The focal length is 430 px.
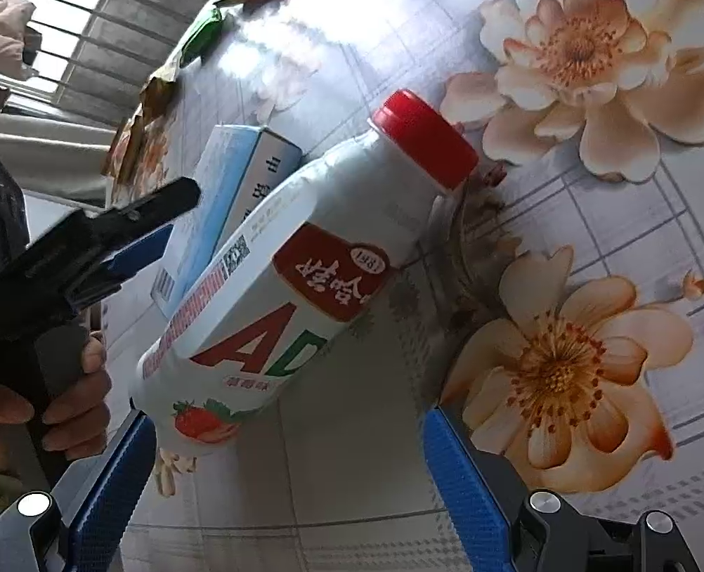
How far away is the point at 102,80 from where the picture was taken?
5.472ft

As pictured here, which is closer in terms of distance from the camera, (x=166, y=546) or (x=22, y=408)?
(x=22, y=408)

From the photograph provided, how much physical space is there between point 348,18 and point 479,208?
0.184 m

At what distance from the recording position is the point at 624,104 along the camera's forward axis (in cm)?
13.3

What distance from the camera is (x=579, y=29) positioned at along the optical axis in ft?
0.484

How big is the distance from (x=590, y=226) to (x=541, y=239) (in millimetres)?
21

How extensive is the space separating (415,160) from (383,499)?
0.460ft

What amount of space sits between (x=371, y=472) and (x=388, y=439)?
0.060 ft

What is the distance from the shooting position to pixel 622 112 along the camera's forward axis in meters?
0.134

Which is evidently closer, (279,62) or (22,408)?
(22,408)

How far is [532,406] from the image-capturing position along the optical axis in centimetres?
14.1

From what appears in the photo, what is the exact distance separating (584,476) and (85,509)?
5.78 inches

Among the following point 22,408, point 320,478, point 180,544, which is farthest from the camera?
point 180,544

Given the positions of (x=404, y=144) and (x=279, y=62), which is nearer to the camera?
(x=404, y=144)

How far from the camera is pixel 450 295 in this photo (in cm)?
17.6

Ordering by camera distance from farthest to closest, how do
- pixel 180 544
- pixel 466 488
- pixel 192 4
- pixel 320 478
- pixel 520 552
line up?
1. pixel 192 4
2. pixel 180 544
3. pixel 320 478
4. pixel 466 488
5. pixel 520 552

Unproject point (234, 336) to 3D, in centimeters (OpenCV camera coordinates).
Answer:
(-4.8, 2.1, 17.2)

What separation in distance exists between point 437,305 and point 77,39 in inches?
83.83

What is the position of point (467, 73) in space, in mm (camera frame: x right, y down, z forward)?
(59, -103, 188)

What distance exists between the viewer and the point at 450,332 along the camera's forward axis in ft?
0.563

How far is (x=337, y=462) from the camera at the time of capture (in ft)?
0.643

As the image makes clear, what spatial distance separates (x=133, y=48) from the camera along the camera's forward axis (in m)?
1.608

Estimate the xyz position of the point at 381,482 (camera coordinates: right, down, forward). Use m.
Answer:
(0.015, 0.086, 0.176)
